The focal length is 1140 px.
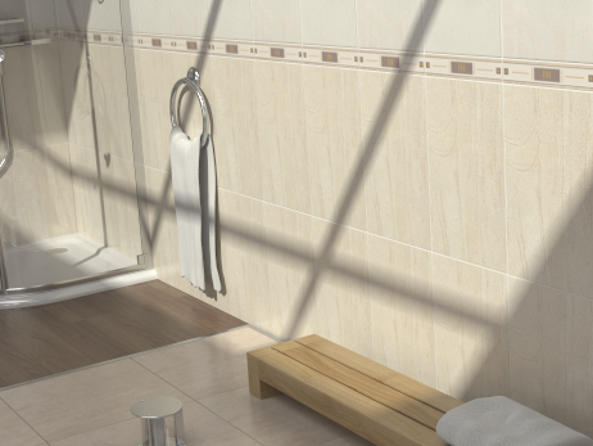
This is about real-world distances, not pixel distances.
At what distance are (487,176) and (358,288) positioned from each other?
75 cm

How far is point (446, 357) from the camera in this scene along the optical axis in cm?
333

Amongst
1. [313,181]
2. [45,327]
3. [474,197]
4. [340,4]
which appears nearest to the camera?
[474,197]

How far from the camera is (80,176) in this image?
4.69 m

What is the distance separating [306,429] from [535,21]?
1350 mm

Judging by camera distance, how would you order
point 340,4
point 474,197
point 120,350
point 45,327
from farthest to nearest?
point 45,327, point 120,350, point 340,4, point 474,197

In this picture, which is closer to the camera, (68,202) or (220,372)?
(220,372)

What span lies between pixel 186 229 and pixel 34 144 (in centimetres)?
73

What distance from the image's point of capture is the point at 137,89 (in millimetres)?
4756

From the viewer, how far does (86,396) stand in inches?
145

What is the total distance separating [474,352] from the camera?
3223mm

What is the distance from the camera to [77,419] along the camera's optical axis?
11.5ft

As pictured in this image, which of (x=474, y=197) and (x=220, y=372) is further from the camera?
(x=220, y=372)

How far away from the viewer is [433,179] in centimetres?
323

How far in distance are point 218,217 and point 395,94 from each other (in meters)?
1.25

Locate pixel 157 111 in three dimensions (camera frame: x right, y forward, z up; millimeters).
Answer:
(-572, 4637, 459)

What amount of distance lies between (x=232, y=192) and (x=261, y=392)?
0.91 meters

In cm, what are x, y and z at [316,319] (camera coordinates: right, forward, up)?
(6, 389, -32)

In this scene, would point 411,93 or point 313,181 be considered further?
point 313,181

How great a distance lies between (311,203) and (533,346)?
1.02m

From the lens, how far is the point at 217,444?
3.30m

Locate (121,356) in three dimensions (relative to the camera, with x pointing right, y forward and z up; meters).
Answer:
(-0.62, 4.03, -0.47)

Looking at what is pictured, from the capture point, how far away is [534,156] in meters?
2.88
